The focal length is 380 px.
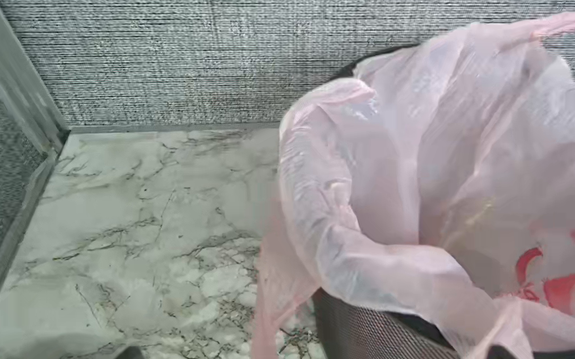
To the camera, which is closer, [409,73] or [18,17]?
[409,73]

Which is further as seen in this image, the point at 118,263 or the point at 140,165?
the point at 140,165

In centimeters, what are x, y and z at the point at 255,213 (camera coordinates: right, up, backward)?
(-4.1, -4.2, -51.9)

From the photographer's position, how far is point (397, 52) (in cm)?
28.4

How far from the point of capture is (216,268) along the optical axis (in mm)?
476

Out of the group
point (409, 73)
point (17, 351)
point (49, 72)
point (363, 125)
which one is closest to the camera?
point (363, 125)

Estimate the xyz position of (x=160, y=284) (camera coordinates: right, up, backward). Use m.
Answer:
(-0.147, -0.114, -0.465)

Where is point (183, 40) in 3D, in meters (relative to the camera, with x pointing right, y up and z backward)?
(-0.150, 0.191, -0.548)

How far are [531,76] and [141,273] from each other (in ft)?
1.461

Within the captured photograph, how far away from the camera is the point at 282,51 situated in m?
0.566

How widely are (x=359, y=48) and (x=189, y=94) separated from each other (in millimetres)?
278

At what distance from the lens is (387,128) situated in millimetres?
296

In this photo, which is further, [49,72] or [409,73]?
[49,72]

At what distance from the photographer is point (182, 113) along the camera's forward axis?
625mm

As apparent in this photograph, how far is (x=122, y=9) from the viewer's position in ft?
1.678

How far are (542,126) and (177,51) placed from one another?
47.5 centimetres

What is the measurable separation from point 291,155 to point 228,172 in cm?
33.7

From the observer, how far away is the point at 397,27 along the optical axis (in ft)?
1.786

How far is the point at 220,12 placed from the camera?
0.518 m

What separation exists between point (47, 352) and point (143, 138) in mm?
285

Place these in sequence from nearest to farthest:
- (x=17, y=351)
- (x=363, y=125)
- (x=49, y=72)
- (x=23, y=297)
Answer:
(x=363, y=125) < (x=17, y=351) < (x=23, y=297) < (x=49, y=72)

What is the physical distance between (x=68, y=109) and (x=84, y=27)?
0.483 ft

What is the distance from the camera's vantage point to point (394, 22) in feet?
1.765
